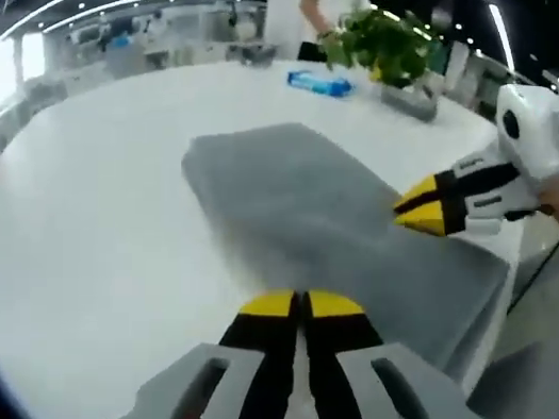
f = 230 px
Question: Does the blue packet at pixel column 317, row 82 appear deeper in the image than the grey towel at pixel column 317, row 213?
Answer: yes

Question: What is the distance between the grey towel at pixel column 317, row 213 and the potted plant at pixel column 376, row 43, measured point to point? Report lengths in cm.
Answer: ~60.3cm

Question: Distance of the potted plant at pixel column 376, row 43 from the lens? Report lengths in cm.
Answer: 47.3cm, roughly.

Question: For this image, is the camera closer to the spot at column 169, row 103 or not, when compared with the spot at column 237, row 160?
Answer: no

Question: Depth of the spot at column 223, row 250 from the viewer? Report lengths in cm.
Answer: Roughly 17.7cm.

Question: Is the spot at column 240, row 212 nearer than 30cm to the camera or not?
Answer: yes

